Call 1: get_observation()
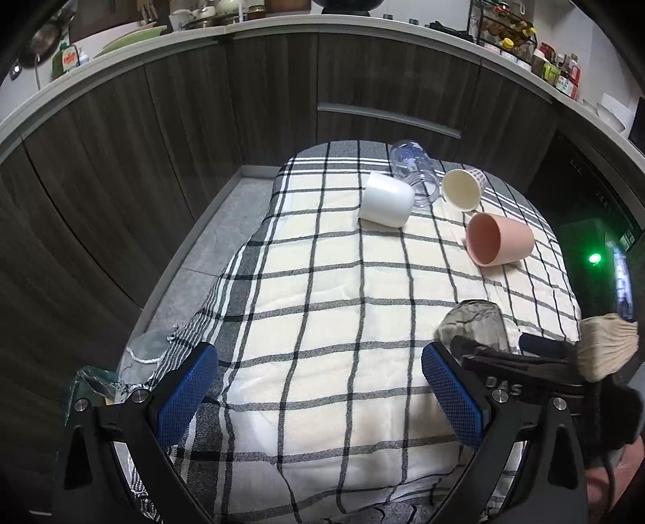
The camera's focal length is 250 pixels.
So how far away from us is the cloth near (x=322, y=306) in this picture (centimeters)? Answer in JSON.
{"answer_cm": 26.0}
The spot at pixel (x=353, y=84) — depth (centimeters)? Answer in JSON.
{"answer_cm": 72.5}
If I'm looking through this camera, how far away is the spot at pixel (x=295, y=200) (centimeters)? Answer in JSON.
{"answer_cm": 36.4}
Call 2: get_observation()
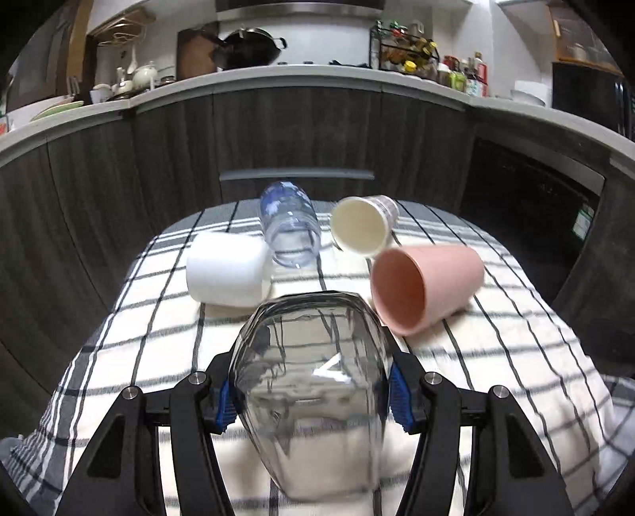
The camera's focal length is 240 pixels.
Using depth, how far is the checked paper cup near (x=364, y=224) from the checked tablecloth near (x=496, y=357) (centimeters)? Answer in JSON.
{"answer_cm": 20.4}
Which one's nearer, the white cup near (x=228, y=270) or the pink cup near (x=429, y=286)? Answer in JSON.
{"answer": "pink cup"}
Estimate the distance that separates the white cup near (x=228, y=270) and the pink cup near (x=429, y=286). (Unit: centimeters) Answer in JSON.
{"answer_cm": 15.2}
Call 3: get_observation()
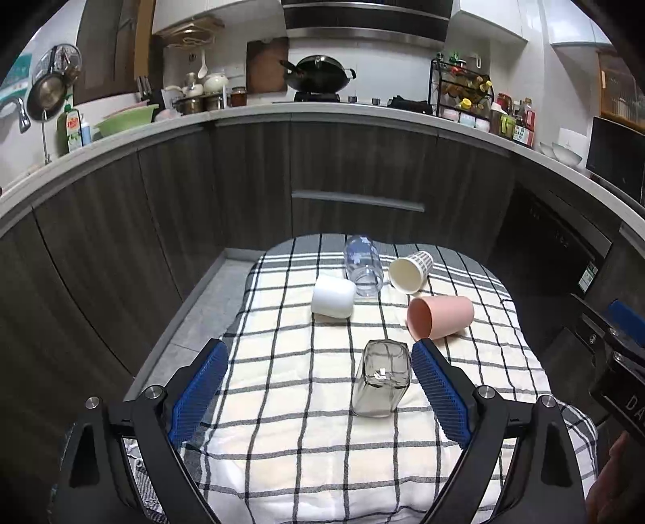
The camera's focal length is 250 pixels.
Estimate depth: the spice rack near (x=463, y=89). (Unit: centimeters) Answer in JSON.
{"answer_cm": 89.5}
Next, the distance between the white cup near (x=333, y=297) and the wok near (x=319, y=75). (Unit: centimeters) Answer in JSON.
{"answer_cm": 102.8}
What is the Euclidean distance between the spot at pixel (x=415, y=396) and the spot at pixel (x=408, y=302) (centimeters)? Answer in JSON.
{"answer_cm": 19.4}
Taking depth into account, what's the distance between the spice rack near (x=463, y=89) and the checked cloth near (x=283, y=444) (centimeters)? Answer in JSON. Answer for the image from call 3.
{"answer_cm": 160.6}
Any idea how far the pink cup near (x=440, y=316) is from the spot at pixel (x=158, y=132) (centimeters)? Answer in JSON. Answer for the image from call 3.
{"answer_cm": 92.7}
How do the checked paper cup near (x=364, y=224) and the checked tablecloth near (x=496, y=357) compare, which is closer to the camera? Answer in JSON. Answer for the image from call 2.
{"answer": "checked tablecloth"}
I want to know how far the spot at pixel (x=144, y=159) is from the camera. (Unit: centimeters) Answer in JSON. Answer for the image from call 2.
{"answer_cm": 74.7}
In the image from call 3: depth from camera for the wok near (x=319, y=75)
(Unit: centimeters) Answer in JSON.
{"answer_cm": 84.3}
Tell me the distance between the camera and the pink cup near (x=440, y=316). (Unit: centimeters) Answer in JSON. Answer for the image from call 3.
{"answer_cm": 33.6}
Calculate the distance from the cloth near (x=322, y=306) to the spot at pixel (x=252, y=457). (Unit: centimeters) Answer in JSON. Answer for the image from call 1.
{"answer_cm": 16.9}
